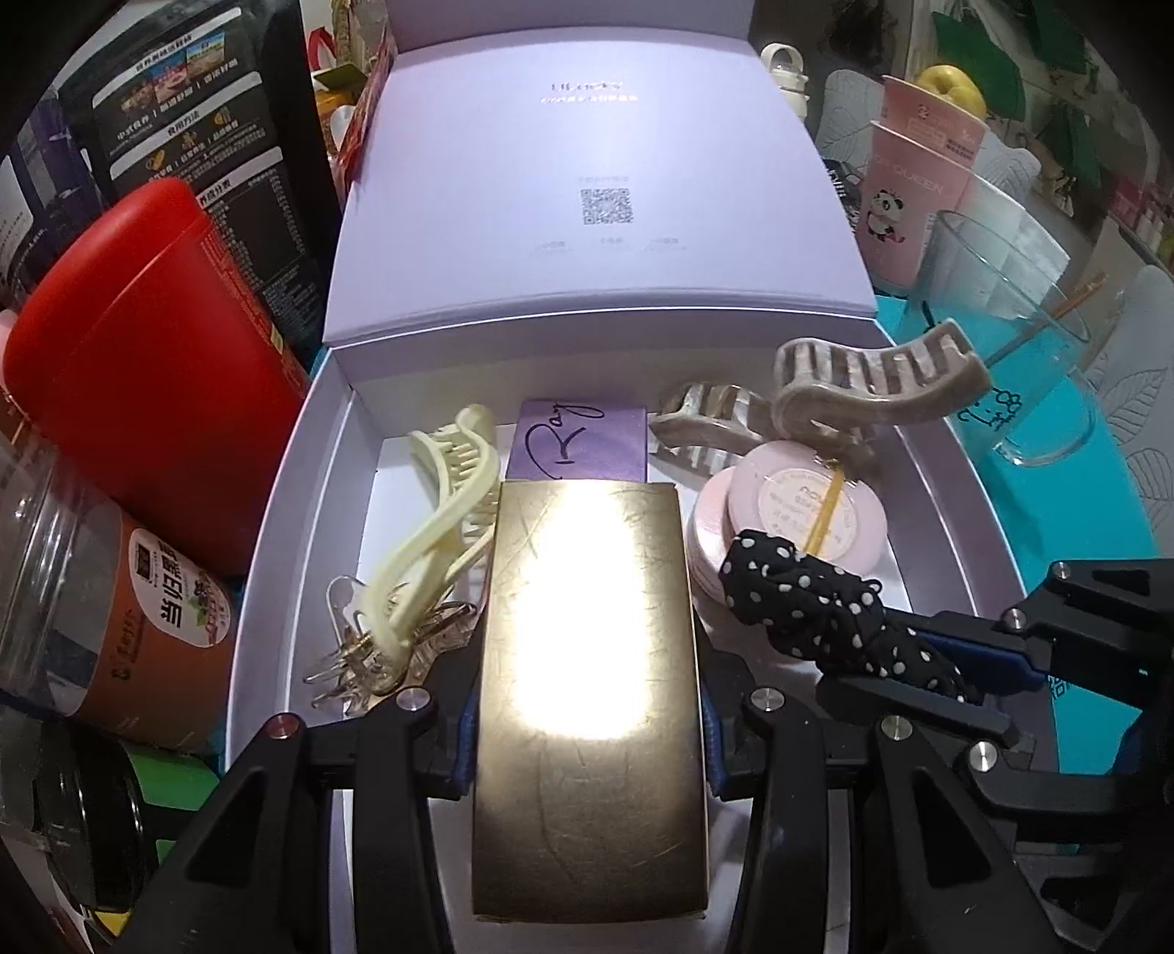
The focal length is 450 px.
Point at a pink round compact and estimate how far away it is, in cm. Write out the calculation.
Location: (706, 534)
Opposite edges: (701, 589), (718, 473)
Size in pixels = sqrt((718 - 701)**2 + (589 - 473)**2) = 117 px
Real size ~ 3.9 cm
Depth = focal length * real size / size in pixels = 450 * 3.9 / 117 = 15.0 cm
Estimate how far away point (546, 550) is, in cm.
10.0
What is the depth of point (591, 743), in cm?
7.6
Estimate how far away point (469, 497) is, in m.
0.112
